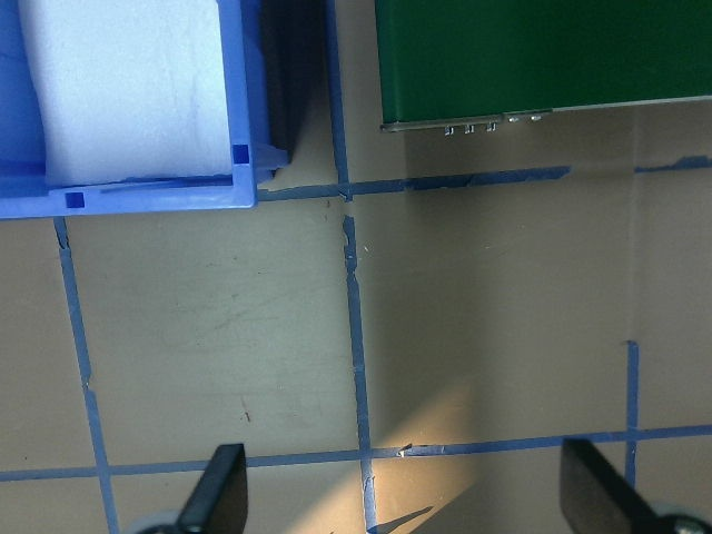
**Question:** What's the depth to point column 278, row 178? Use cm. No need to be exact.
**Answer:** ~42 centimeters

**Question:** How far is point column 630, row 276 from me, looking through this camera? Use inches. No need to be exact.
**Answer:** ~17 inches

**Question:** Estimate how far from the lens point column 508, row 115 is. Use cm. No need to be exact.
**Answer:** ~35 centimeters

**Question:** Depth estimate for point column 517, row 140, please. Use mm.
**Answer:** ~418 millimeters

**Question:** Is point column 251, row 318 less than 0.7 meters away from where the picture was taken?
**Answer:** Yes

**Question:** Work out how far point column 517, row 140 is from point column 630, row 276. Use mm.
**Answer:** ~152 millimeters

